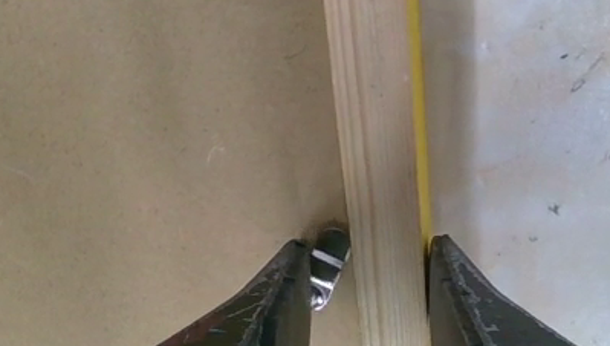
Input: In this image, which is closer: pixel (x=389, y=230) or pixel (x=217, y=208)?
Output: pixel (x=389, y=230)
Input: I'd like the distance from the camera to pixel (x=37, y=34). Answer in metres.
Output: 0.154 meters
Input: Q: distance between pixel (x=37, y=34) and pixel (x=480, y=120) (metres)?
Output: 0.100 meters
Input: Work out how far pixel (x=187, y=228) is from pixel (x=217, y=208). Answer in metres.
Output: 0.010 meters
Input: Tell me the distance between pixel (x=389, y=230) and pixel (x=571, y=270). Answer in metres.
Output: 0.049 meters
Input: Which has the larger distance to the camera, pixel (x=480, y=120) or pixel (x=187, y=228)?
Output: pixel (x=187, y=228)
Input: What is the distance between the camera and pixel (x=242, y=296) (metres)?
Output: 0.109 meters
